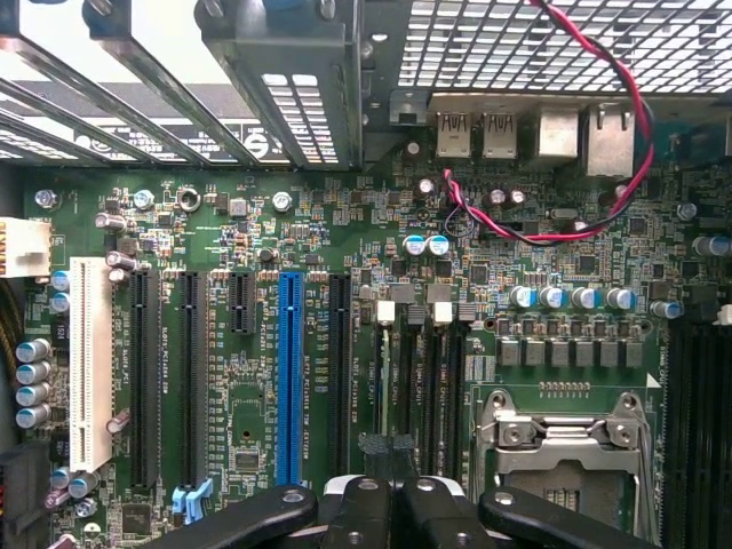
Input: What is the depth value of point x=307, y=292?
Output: Approx. 190 mm.
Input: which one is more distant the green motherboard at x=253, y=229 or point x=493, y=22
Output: The green motherboard at x=253, y=229.
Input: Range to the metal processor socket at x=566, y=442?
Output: Approx. 185 mm.
